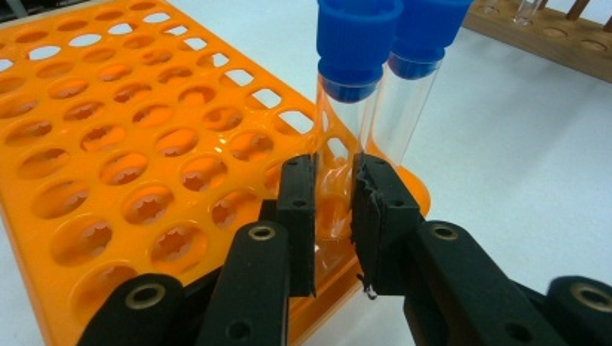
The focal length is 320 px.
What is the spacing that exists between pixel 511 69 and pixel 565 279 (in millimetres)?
263

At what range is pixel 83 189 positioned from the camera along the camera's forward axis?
0.387ft

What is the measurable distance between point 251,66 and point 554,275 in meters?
0.182

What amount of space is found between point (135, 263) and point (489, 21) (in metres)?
0.341

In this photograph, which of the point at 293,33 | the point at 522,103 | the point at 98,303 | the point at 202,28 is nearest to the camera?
the point at 98,303

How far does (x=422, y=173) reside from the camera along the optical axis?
192 mm

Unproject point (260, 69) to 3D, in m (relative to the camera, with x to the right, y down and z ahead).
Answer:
(-0.024, -0.055, 0.170)

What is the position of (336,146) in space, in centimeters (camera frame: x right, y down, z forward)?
(0.7, -0.6, 7.5)

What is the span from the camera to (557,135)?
8.51 inches

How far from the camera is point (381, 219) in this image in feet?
0.250

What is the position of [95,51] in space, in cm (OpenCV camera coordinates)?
(-11.9, -6.9, 18.0)

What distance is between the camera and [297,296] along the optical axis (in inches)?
3.24

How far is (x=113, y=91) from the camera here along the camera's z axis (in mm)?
156

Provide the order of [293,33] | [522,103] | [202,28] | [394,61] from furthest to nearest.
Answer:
[293,33]
[522,103]
[202,28]
[394,61]

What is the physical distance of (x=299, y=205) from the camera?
0.077 m

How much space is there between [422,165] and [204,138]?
0.423 feet

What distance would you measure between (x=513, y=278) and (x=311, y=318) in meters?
0.115

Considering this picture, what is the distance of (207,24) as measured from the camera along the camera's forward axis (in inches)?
11.94

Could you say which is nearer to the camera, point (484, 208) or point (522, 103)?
point (484, 208)

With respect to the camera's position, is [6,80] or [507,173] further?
[507,173]

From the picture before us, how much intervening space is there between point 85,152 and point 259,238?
0.332 ft

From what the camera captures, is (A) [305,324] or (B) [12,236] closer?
(A) [305,324]

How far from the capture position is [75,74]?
0.537 feet
